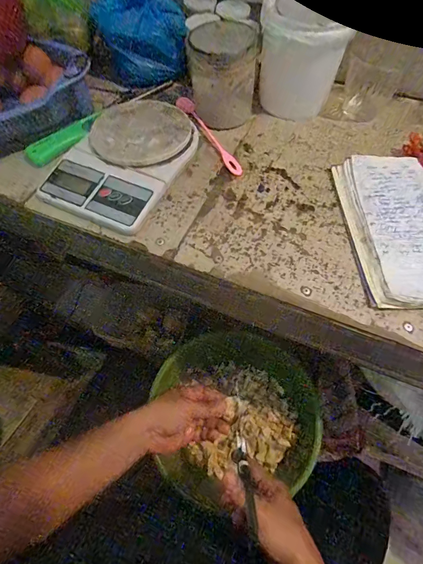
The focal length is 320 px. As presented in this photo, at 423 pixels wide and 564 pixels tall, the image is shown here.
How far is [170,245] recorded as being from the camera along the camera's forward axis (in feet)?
1.244

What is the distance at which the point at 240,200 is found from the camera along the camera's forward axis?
413mm

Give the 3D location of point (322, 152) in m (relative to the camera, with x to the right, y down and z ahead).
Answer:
(0.157, -0.184, 0.458)

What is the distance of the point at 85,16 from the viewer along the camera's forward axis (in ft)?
1.696

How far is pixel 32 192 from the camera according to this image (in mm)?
423

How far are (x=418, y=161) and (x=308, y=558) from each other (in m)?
0.486

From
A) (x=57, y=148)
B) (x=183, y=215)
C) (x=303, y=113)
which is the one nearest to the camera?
(x=183, y=215)

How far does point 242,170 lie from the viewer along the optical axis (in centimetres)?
44.0

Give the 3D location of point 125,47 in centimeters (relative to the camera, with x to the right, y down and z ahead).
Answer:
(-13.9, -37.7, 52.0)

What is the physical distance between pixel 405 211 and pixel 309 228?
0.116 m

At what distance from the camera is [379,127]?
482mm

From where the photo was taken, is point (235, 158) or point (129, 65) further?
point (129, 65)

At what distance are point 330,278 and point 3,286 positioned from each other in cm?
58.8

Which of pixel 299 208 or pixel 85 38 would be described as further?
pixel 85 38

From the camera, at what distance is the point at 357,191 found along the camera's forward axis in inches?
15.90

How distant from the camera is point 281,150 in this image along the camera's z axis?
18.16 inches

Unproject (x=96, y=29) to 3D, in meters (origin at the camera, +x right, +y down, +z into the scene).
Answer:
(-0.185, -0.404, 0.518)

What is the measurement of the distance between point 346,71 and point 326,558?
0.831 metres

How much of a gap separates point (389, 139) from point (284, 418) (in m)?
0.495

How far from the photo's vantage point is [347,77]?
20.37 inches

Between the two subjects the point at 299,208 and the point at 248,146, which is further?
the point at 248,146

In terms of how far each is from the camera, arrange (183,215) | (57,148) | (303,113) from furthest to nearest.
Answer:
(303,113)
(57,148)
(183,215)

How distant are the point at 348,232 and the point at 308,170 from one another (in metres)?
0.113
